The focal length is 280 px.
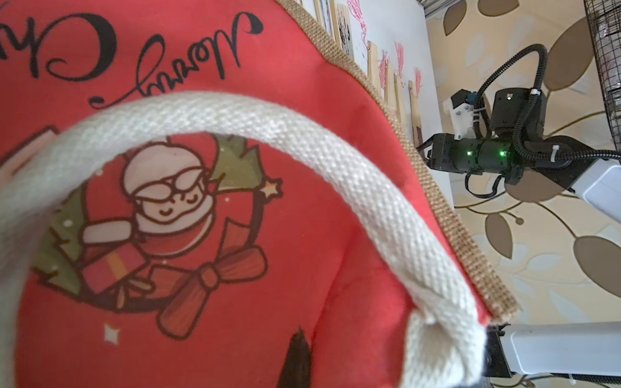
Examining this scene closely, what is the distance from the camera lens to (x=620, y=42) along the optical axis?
473 mm

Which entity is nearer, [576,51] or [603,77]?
[603,77]

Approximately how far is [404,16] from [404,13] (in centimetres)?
1.1

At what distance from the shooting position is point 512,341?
430 millimetres

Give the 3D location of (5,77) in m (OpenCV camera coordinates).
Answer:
(-0.118, -0.042, 0.110)

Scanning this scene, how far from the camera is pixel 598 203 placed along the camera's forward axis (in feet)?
1.234

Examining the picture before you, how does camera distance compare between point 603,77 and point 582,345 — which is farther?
point 603,77

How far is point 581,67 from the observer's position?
58.8cm

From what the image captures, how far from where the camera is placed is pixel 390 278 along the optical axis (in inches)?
3.09

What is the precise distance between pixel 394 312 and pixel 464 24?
0.904 meters

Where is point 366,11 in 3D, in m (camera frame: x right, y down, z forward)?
(0.116, -0.349, 0.569)

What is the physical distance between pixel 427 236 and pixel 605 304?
2.614 feet

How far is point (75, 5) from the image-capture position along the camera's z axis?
0.418 feet

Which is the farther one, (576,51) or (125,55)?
(576,51)

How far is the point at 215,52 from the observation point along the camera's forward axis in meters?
0.152

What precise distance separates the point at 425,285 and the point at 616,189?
0.469 metres

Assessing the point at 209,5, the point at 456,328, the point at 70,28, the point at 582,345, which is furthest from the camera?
the point at 582,345

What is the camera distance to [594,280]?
1.938 ft

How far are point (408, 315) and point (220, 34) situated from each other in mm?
161

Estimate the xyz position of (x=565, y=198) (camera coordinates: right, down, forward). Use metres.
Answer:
(0.565, 0.009, 0.618)

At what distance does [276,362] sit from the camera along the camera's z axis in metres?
0.102

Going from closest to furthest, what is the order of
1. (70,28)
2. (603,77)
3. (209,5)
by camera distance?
(70,28), (209,5), (603,77)

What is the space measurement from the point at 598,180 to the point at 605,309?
390 mm
